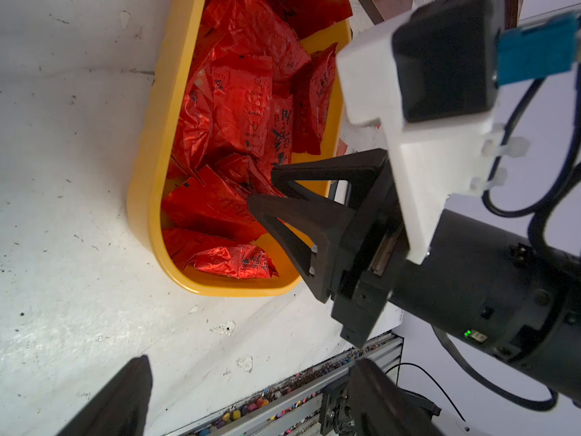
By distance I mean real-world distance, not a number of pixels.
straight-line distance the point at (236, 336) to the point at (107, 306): 0.138 meters
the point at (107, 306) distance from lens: 0.177 meters
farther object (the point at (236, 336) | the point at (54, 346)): the point at (236, 336)
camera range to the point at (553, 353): 0.131 meters
